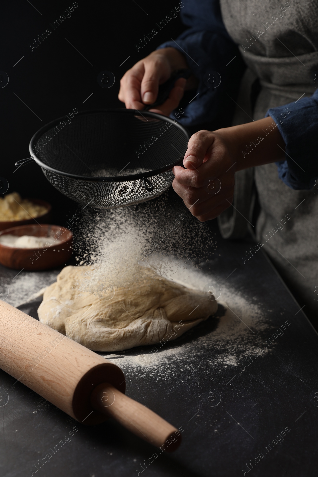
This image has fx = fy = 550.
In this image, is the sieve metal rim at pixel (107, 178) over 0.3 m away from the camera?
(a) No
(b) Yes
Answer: b
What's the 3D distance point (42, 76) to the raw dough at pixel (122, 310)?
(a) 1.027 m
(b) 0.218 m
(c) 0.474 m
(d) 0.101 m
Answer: c
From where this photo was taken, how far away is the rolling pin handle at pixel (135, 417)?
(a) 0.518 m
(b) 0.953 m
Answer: a
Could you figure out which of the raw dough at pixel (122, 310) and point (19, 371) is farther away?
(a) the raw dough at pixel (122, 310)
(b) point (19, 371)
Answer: a
